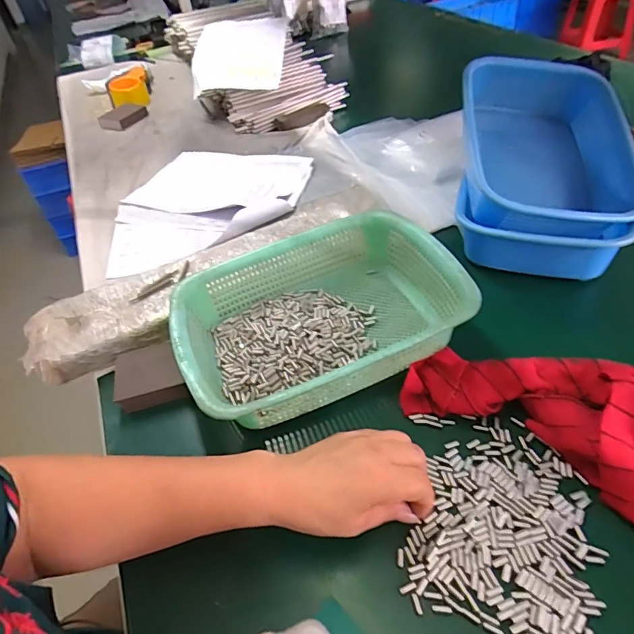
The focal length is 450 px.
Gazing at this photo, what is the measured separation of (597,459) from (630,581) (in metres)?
0.09

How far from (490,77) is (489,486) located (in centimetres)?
56.3

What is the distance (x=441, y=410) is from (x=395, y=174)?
47.2cm

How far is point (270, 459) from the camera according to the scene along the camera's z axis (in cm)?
36.1

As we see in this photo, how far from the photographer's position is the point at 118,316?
1.768 feet

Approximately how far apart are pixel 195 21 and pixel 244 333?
3.286 ft

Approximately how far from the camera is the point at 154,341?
1.759 feet

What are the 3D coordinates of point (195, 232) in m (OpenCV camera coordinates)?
(-0.196, -0.136, 0.729)

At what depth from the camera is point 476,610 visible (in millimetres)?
329

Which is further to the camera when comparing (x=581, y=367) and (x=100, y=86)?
(x=100, y=86)

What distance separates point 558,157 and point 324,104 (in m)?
0.51

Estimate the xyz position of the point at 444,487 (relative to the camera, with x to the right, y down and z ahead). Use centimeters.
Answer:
(11.1, 14.9, 39.4)

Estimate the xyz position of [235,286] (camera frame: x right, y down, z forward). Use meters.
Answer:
(-0.100, -0.037, 0.553)

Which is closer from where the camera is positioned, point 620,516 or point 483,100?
point 620,516

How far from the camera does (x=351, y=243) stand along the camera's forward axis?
576 millimetres

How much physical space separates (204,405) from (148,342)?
0.18m

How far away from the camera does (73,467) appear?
34.7 centimetres

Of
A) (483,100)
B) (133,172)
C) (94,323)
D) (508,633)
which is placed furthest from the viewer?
(133,172)

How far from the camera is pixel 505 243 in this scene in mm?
541

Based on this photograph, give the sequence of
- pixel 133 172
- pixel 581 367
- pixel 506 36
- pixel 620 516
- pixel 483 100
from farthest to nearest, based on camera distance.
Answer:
pixel 506 36 > pixel 133 172 > pixel 483 100 > pixel 581 367 > pixel 620 516

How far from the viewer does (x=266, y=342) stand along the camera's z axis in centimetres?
50.2

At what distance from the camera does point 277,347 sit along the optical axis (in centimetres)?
49.3

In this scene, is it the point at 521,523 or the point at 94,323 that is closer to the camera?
the point at 521,523
